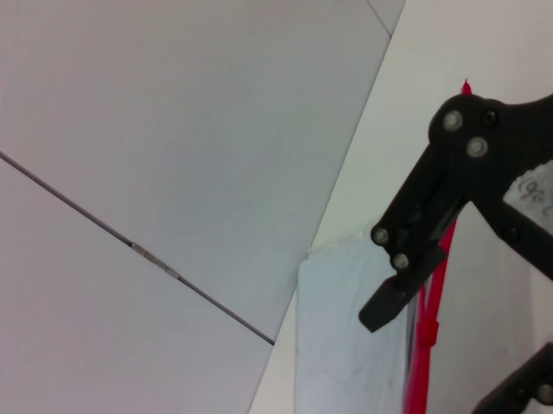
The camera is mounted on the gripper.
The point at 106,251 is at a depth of 360 millimetres.
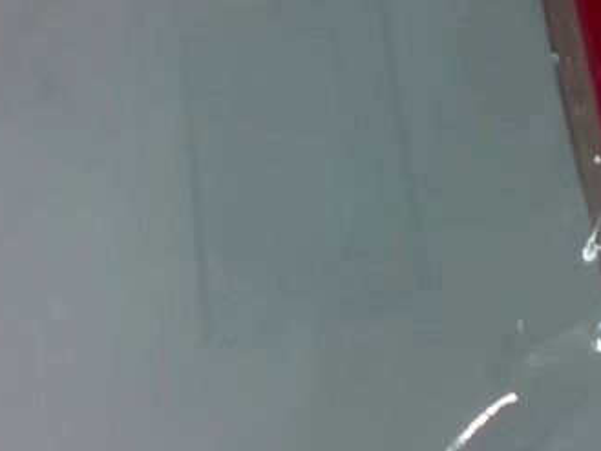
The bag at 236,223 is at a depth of 288 millimetres.
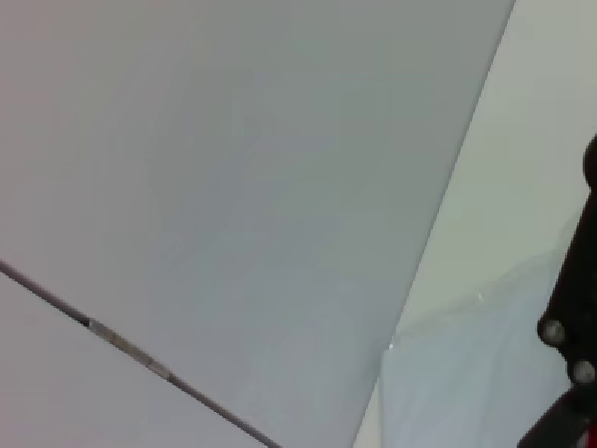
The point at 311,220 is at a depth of 479 millimetres.
